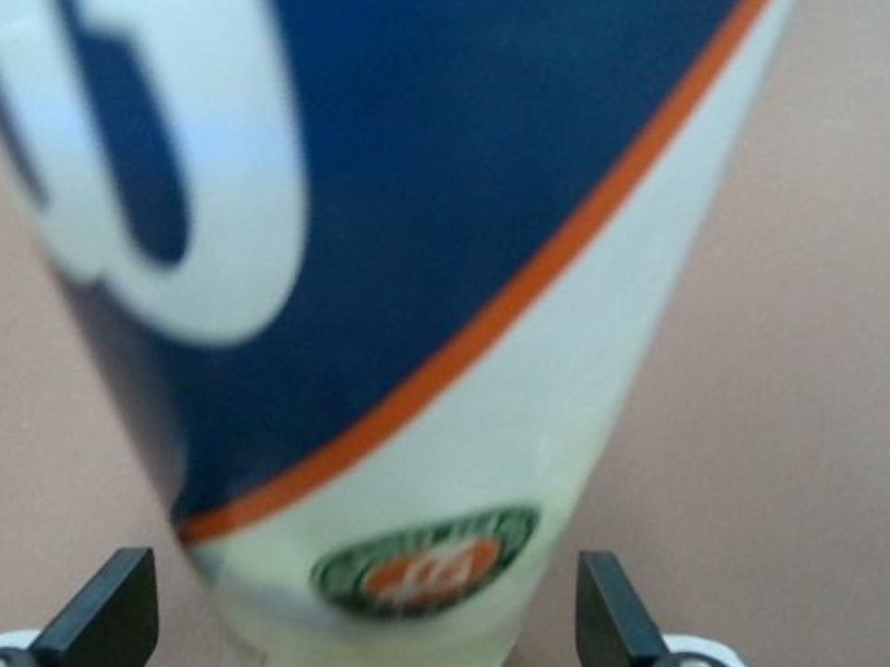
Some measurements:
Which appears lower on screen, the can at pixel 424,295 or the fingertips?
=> the fingertips
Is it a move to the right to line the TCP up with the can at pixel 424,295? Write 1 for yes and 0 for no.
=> 1
